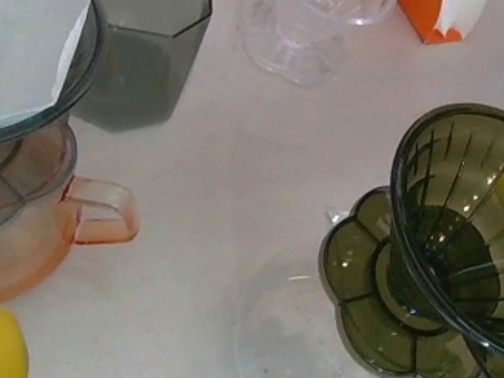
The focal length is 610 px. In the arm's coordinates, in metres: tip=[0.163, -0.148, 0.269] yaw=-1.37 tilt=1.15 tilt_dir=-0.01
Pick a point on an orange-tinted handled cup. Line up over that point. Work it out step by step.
Orange-tinted handled cup: pixel (22, 253)
Going straight down, the gripper lands: below the picture
Error right in the picture ~ -0.061 m
Error up in the picture ~ 0.102 m
Picture right, in the arm's axes = (cos(yaw), sin(yaw)) = (cos(-1.37), sin(-1.37)) = (0.199, -0.980)
Picture up, in the arm's axes = (-sin(yaw), cos(yaw)) = (0.980, 0.199)
Move = error right * picture right + error up * picture up = -0.061 * (0.199, -0.980) + 0.102 * (0.980, 0.199) = (0.088, 0.080) m
New position = tip + move = (0.163, -0.148) + (0.088, 0.080) = (0.251, -0.068) m
Distance to move = sqrt(0.088**2 + 0.080**2) = 0.119 m
Lined up to begin with (within 0.02 m)? 0.119 >= 0.02, so no
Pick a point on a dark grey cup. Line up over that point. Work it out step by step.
Dark grey cup: pixel (137, 28)
Going straight down, the gripper lands: below the picture
Error right in the picture ~ -0.033 m
Error up in the picture ~ 0.203 m
Picture right, in the arm's axes = (cos(yaw), sin(yaw)) = (cos(-1.37), sin(-1.37)) = (0.199, -0.980)
Picture up, in the arm's axes = (-sin(yaw), cos(yaw)) = (0.980, 0.199)
Move = error right * picture right + error up * picture up = -0.033 * (0.199, -0.980) + 0.203 * (0.980, 0.199) = (0.192, 0.073) m
New position = tip + move = (0.163, -0.148) + (0.192, 0.073) = (0.355, -0.075) m
Distance to move = sqrt(0.192**2 + 0.073**2) = 0.205 m
Lined up to begin with (within 0.02 m)? 0.205 >= 0.02, so no
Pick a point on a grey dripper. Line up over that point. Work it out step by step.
Grey dripper: pixel (8, 167)
Going straight down, the gripper lands: below the picture
Error right in the picture ~ -0.071 m
Error up in the picture ~ 0.107 m
Picture right, in the arm's axes = (cos(yaw), sin(yaw)) = (cos(-1.37), sin(-1.37)) = (0.199, -0.980)
Picture up, in the arm's axes = (-sin(yaw), cos(yaw)) = (0.980, 0.199)
Move = error right * picture right + error up * picture up = -0.071 * (0.199, -0.980) + 0.107 * (0.980, 0.199) = (0.091, 0.091) m
New position = tip + move = (0.163, -0.148) + (0.091, 0.091) = (0.254, -0.057) m
Distance to move = sqrt(0.091**2 + 0.091**2) = 0.129 m
Lined up to begin with (within 0.02 m)? 0.129 >= 0.02, so no
